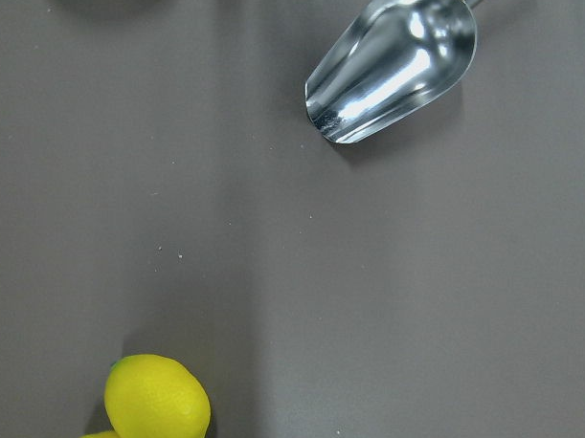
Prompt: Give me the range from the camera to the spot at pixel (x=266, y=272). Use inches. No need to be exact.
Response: 15

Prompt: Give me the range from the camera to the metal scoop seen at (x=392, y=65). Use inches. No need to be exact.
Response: 14

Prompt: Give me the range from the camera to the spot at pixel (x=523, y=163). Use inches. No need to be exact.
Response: 15

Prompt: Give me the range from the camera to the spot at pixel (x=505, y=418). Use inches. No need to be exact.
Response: 14

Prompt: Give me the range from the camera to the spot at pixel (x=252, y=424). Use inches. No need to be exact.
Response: 15

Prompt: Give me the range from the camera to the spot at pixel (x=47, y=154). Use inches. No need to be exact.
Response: 16

